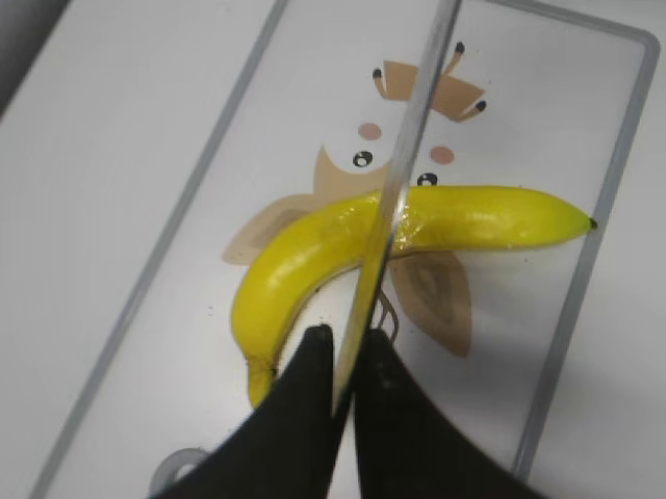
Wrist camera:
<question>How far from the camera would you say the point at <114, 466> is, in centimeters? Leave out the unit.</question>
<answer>26</answer>
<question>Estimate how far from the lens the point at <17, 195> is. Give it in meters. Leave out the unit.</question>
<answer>0.30</answer>
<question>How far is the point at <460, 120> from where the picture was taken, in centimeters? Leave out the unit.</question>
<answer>27</answer>
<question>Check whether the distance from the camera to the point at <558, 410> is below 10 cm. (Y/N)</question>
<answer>N</answer>
